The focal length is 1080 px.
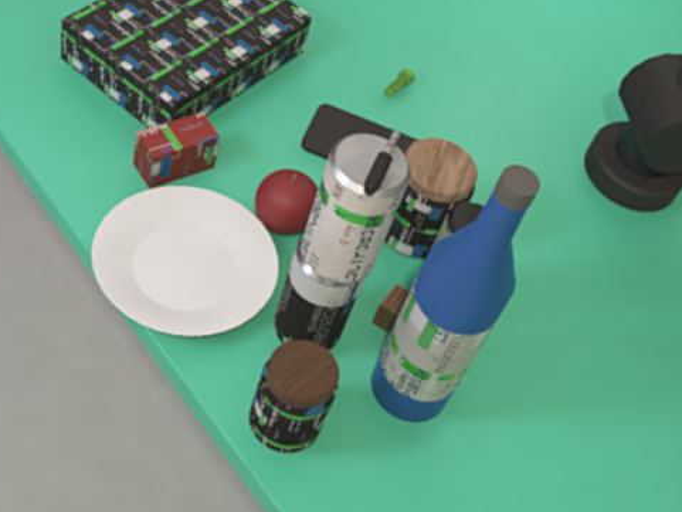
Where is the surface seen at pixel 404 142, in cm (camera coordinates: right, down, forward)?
(7.1, -12.6, 120.3)

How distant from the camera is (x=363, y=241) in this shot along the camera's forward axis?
873 millimetres

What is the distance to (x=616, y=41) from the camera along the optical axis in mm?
1414

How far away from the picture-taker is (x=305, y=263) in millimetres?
926

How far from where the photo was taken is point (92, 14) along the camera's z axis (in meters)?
1.145

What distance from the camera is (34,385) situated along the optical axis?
195.5 centimetres

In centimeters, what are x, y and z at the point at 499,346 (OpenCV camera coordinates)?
(15.8, 9.0, 107.2)

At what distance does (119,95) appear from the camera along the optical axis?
1.141m

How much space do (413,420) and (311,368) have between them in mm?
146

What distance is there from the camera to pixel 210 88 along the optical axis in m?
1.136

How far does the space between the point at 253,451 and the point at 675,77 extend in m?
0.604

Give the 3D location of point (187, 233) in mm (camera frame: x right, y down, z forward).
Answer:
(-151, -22, 1066)

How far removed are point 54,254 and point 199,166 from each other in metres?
1.110

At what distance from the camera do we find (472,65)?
1321 millimetres

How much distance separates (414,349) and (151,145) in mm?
345

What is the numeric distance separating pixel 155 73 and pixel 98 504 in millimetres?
983

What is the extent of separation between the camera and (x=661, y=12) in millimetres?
1477
